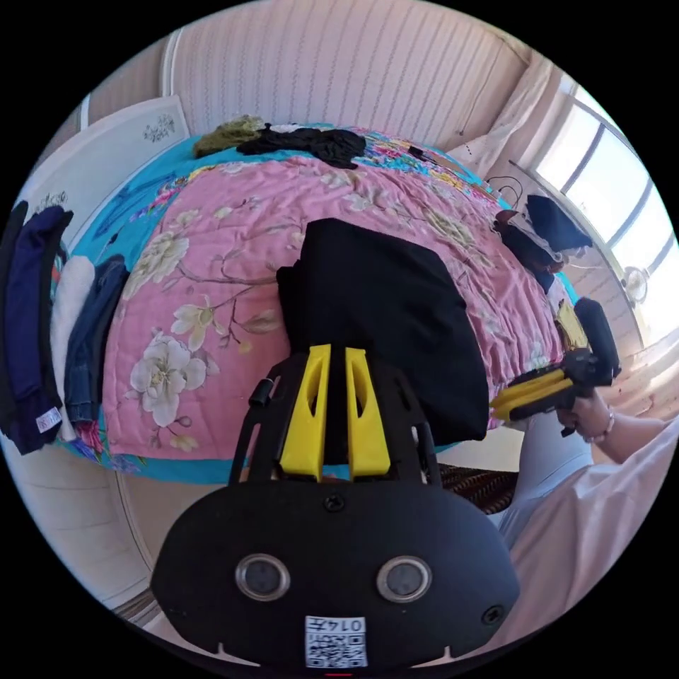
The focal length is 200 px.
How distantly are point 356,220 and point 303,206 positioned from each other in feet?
0.439

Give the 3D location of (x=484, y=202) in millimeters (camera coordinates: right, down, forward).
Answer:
(815, -833, 796)

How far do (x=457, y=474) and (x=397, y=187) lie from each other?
1042 mm

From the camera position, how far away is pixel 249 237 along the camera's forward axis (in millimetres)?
354

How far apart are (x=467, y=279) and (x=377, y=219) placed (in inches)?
10.89

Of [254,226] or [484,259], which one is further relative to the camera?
[484,259]

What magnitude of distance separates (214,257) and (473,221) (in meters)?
0.856

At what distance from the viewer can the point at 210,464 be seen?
22.7 centimetres

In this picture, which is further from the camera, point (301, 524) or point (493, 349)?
point (493, 349)

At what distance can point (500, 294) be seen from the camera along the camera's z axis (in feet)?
1.391

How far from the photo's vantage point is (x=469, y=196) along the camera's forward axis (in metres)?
0.748

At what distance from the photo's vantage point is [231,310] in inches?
10.91

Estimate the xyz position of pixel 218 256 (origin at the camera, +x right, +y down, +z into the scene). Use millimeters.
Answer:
(-240, -174, 318)

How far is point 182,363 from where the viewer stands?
0.234m

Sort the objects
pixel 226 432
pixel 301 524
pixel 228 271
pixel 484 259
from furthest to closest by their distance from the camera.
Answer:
pixel 484 259 > pixel 228 271 > pixel 226 432 > pixel 301 524

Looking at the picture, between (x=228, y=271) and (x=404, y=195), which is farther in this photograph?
(x=404, y=195)

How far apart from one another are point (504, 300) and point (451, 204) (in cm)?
46.6

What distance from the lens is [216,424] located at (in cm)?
22.9

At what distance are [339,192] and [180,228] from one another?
1.452ft

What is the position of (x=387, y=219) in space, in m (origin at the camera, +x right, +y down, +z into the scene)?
(0.119, -0.343, 0.469)

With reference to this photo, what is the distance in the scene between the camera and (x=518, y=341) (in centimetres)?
37.3

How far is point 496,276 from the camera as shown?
0.449 meters

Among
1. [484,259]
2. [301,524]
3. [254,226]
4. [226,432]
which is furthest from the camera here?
[484,259]
